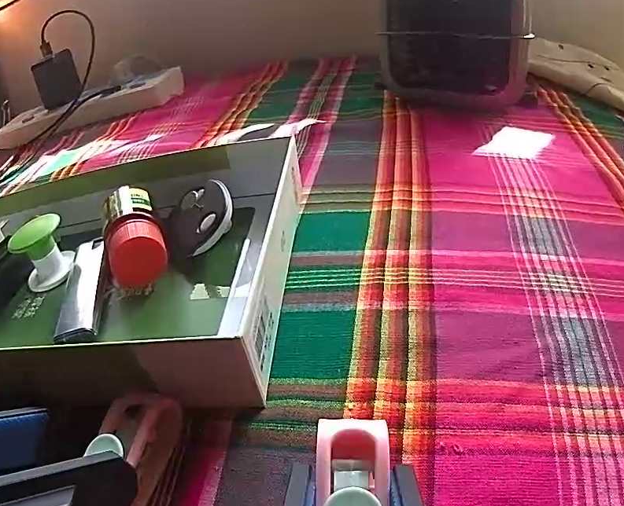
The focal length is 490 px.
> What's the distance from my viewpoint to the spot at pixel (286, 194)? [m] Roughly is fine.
0.23 meters
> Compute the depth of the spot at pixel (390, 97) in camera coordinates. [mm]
407 millimeters
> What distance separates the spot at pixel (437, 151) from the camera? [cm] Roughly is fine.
31 centimeters
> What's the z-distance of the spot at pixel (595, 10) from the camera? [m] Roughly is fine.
0.43 meters
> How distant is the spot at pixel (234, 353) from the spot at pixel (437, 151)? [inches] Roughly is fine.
9 inches
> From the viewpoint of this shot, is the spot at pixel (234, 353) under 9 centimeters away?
no
